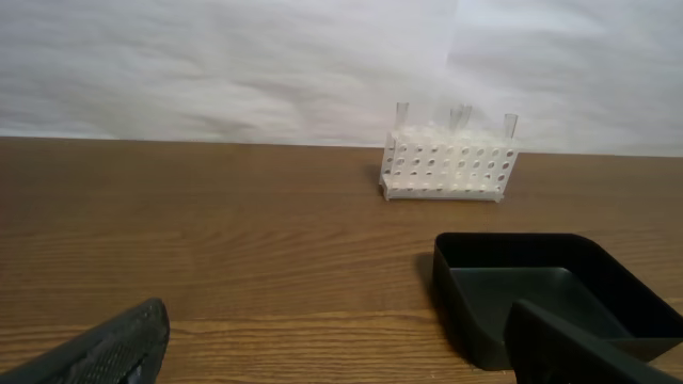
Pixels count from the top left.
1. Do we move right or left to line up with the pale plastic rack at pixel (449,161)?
right
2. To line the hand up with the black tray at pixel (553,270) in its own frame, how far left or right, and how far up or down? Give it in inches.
right by 9.4 in / down by 6.9 in
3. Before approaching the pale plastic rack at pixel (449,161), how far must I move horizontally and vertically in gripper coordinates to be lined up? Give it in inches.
right by 5.8 in / down by 3.8 in
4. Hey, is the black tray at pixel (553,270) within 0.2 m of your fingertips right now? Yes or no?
no
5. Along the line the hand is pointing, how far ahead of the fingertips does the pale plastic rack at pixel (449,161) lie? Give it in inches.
approx. 14.8 in
